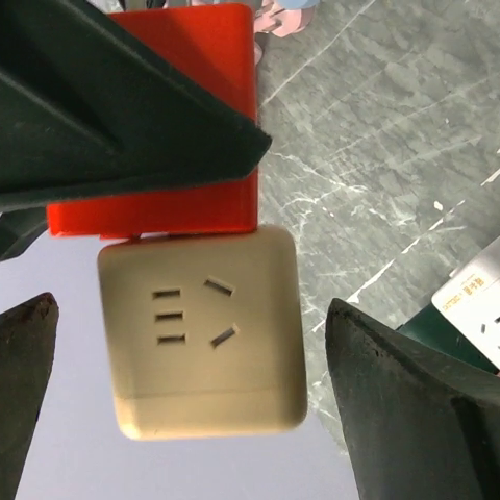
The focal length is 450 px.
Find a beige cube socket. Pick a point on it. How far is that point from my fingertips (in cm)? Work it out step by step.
Where the fingertips would meet: at (191, 305), depth: about 14.9 cm
Beige cube socket: at (200, 294), depth: about 12.3 cm
Ahead = object depth - fingertip depth = 12.3 - 14.9 = -2.6 cm
Right of the fingertips: about 0.3 cm
Down from the fingertips: about -0.6 cm
Straight-line distance = sqrt(ahead^2 + right^2 + down^2) = sqrt((-2.6)^2 + 0.3^2 + (-0.6)^2) = 2.7 cm
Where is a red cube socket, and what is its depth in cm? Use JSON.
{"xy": [200, 36], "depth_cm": 11.3}
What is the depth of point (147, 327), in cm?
12.5
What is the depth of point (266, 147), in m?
0.112
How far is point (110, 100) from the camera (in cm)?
10.8
